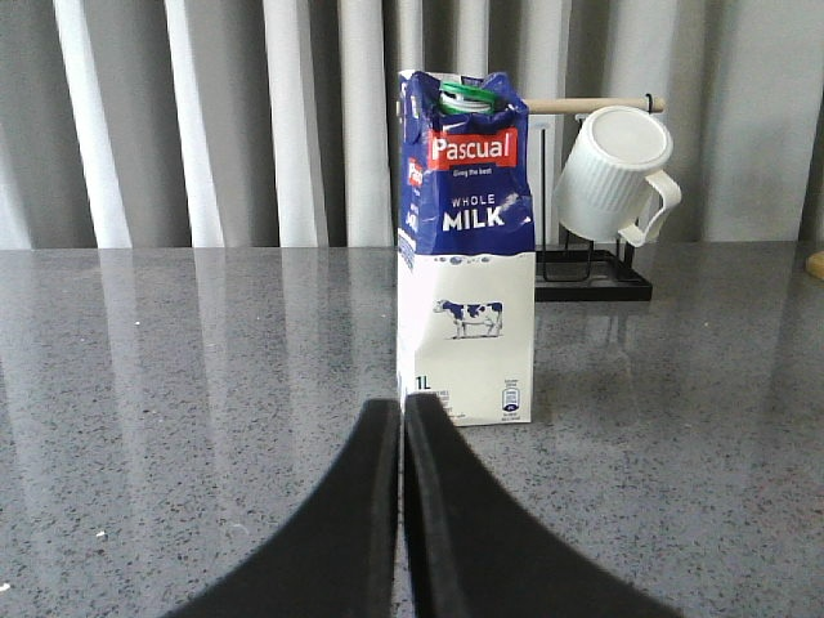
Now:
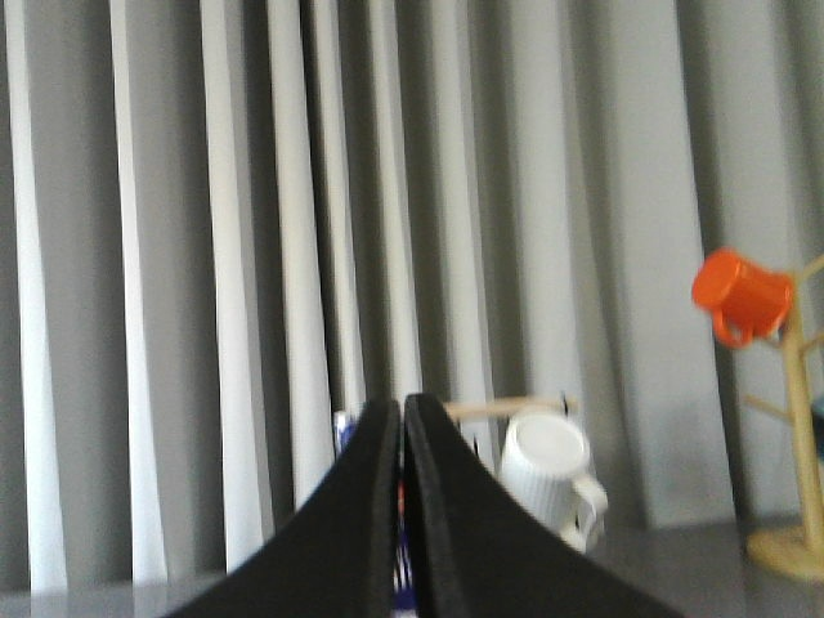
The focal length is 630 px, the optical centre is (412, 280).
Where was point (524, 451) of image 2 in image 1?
[599, 141]
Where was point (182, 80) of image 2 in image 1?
out of view
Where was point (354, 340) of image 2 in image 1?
[416, 17]
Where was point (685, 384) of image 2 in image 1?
[783, 99]
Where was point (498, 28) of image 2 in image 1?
out of view
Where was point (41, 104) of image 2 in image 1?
out of view
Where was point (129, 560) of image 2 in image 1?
[187, 225]
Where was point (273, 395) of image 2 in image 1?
[325, 78]
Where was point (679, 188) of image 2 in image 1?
out of view
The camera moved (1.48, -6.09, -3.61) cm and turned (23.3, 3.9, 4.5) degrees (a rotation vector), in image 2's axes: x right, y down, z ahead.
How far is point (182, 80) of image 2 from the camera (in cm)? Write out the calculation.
Match in image 1: out of view, so can't triangulate
Depth ~ 81.1 cm
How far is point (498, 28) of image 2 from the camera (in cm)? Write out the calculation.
Match in image 1: out of view, so can't triangulate
Depth ~ 85.8 cm
